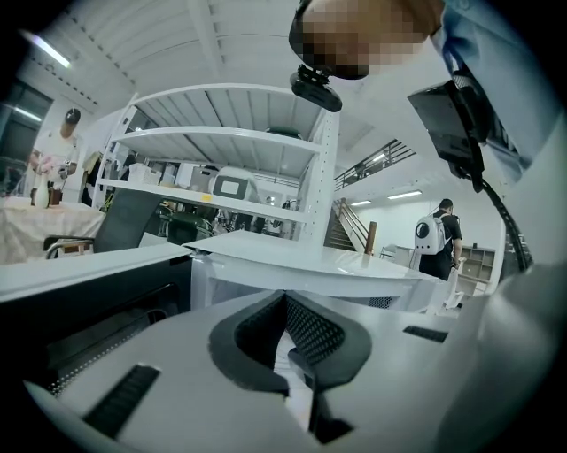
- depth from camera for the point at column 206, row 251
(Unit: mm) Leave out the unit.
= 128
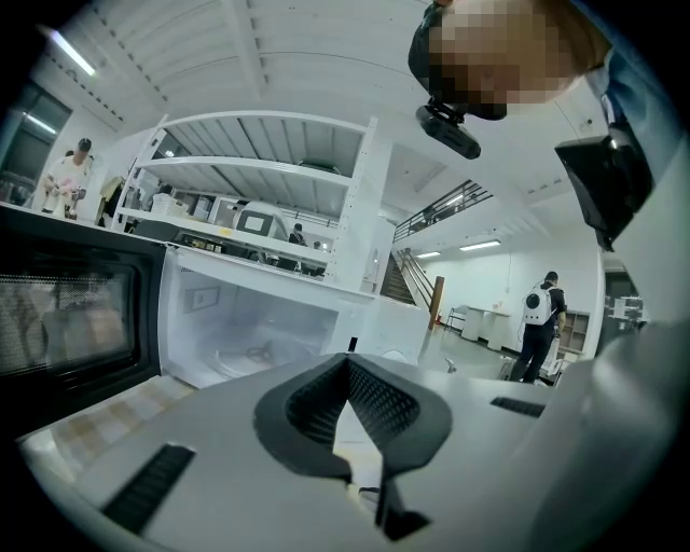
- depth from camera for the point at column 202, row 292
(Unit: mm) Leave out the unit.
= 305
